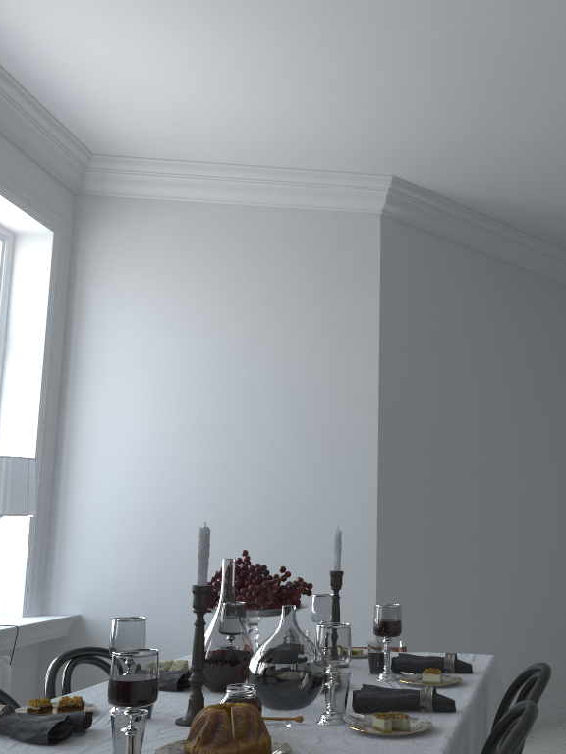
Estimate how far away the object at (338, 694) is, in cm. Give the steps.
Opposite edges: (340, 668), (335, 714)
Actual span ≈ 11.0 cm
Apparent span = √((340 − 335)² + (714 − 668)²) = 46 px
Focal length ≈ 870 px
Distance = focal length × actual span / apparent span = 870 × 11.0 / 46 = 208.0 cm
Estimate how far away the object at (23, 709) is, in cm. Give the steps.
Opposite edges: (15, 708), (98, 708)
Actual span ≈ 19.2 cm
Apparent span = 98 − 15 = 83 px
Distance = focal length × actual span / apparent span = 870 × 19.2 / 83 = 201.3 cm
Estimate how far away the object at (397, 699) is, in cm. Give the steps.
Opposite edges: (351, 701), (453, 700)
Actual span ≈ 25.2 cm
Apparent span = √((453 − 351)² + (701 − 700)²) = 102 px
Distance = focal length × actual span / apparent span = 870 × 25.2 / 102 = 214.9 cm
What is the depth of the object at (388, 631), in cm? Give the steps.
Opposite edges: (390, 603), (390, 685)
Actual span ≈ 24.1 cm
Apparent span = 685 − 603 = 82 px
Distance = focal length × actual span / apparent span = 870 × 24.1 / 82 = 255.7 cm
